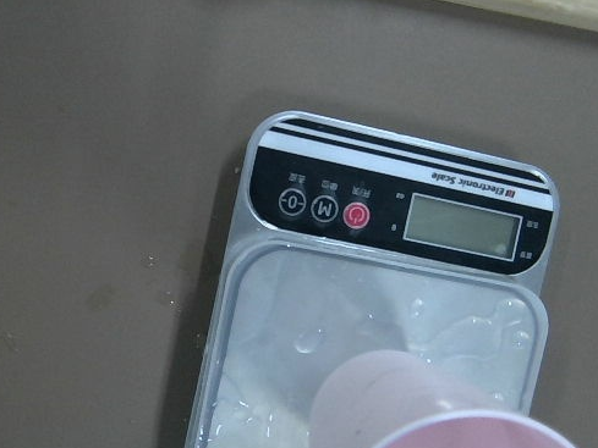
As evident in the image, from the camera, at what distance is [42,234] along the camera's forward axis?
247mm

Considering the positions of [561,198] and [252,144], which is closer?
[252,144]

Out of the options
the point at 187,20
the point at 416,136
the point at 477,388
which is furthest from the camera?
the point at 416,136

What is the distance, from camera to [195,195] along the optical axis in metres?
0.257

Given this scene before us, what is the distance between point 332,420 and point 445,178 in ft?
0.390

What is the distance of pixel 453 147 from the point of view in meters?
0.256

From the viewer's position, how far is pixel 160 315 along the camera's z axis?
10.22 inches

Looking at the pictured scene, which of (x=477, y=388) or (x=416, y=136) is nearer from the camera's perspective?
(x=477, y=388)

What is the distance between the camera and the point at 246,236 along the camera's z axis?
0.788ft

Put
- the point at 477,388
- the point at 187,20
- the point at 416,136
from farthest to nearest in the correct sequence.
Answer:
the point at 416,136
the point at 187,20
the point at 477,388

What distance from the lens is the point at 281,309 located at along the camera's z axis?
231 millimetres

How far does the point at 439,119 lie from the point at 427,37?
39mm

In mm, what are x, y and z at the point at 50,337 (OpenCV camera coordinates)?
(-112, 51, 252)

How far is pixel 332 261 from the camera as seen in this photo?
0.234 meters

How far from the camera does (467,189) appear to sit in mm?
259

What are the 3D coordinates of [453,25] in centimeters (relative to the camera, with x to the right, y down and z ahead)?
(7.3, -9.4, 27.2)

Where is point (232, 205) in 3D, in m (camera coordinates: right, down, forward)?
(-0.030, -0.008, 0.261)

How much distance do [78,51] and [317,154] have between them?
11.2 cm

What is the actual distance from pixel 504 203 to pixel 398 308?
0.072m

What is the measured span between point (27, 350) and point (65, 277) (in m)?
0.037

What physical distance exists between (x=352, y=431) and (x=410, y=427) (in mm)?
21

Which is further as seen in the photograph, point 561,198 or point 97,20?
point 561,198

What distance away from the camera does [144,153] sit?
0.252 m
